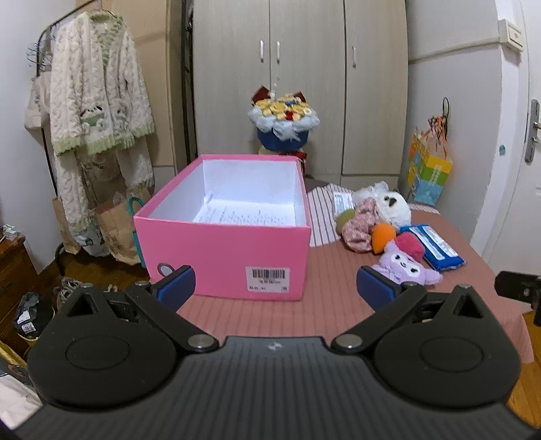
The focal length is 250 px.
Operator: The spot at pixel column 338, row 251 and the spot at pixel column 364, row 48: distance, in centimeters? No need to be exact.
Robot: ~106 centimeters
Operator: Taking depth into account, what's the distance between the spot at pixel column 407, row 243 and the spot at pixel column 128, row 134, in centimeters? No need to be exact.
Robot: ~117 centimeters
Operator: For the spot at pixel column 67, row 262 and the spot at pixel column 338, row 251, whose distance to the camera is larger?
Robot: the spot at pixel column 67, row 262
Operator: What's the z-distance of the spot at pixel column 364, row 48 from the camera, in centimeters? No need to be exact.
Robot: ~97 centimeters
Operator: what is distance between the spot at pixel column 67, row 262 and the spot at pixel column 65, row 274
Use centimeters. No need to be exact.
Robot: ~9 centimeters
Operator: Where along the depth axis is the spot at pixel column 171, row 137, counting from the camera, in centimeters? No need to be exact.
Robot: ~123 centimeters
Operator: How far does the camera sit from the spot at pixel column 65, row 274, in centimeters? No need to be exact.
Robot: ~115 centimeters
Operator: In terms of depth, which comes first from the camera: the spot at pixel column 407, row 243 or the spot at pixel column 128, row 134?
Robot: the spot at pixel column 407, row 243
